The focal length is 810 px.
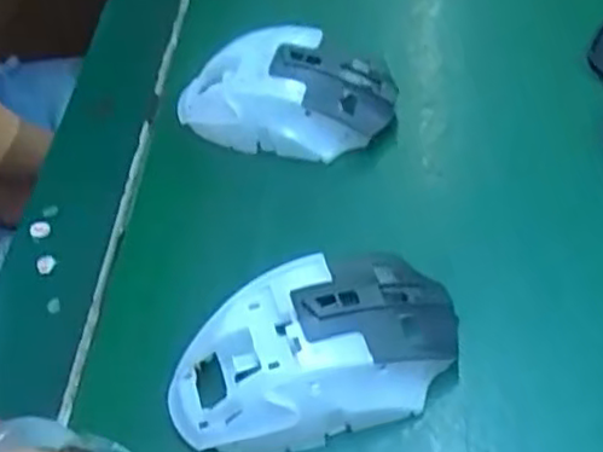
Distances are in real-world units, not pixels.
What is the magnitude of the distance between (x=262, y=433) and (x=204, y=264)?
208 mm

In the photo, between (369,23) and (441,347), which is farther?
(369,23)

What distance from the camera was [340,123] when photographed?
0.399 metres

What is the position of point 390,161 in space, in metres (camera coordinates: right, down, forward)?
(0.046, -0.033, 0.414)

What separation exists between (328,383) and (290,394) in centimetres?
1.4

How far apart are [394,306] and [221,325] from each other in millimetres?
68

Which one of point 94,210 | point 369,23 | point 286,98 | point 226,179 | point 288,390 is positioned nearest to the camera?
point 288,390

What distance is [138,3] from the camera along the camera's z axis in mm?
735

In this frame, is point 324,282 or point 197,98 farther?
point 197,98

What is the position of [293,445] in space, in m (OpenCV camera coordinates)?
(-0.003, 0.082, 0.306)

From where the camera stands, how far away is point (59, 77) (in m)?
0.740

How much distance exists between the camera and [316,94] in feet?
1.333

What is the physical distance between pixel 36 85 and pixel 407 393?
550 millimetres

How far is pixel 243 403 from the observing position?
30.6cm

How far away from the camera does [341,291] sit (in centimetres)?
31.5

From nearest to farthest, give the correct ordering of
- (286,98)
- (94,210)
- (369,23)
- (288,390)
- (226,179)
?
(288,390), (286,98), (226,179), (94,210), (369,23)

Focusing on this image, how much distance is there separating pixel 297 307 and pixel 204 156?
0.156 metres

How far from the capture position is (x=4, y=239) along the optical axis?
0.595 meters

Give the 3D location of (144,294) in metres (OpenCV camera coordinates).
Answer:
(-0.101, 0.044, 0.528)

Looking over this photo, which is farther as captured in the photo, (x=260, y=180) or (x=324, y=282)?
(x=260, y=180)

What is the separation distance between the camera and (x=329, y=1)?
2.625 ft

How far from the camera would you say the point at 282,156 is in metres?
0.415
